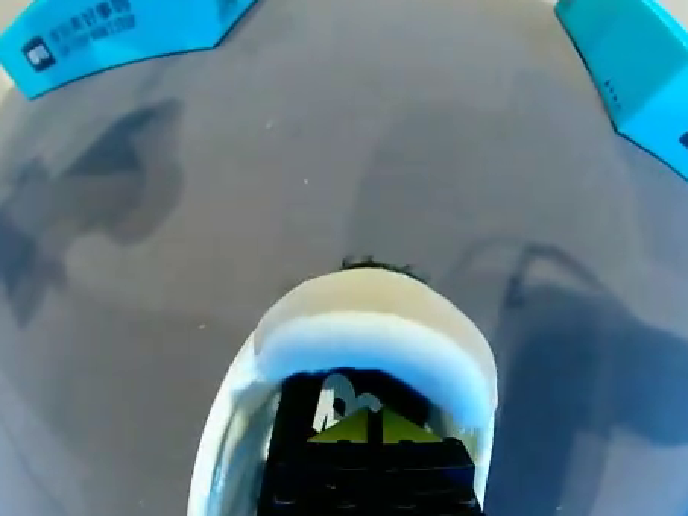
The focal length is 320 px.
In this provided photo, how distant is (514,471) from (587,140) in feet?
0.922

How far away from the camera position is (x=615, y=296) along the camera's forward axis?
17.2 centimetres

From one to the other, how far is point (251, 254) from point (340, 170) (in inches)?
2.89

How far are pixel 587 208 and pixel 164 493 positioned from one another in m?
0.354

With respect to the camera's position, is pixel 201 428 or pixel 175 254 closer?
pixel 201 428

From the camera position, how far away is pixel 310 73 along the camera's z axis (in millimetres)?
222

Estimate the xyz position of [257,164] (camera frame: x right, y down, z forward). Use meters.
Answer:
(-0.056, -0.060, 0.194)

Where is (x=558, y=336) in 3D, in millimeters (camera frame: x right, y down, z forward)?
(133, 46, 163)

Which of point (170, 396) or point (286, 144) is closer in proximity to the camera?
point (170, 396)

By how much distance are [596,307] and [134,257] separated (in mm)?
311

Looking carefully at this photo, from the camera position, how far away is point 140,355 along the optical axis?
6.15 inches

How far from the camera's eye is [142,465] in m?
0.135

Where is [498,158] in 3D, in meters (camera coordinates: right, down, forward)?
(0.108, -0.074, 0.201)

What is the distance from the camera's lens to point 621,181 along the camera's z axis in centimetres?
20.6

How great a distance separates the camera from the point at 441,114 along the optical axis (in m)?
0.212

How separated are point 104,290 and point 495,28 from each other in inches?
17.45

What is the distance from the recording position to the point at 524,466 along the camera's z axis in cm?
13.8

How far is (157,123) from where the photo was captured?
0.684 feet

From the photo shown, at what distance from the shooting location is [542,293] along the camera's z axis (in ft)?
0.563

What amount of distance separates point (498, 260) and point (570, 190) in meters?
0.098

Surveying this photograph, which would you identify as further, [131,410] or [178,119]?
[178,119]
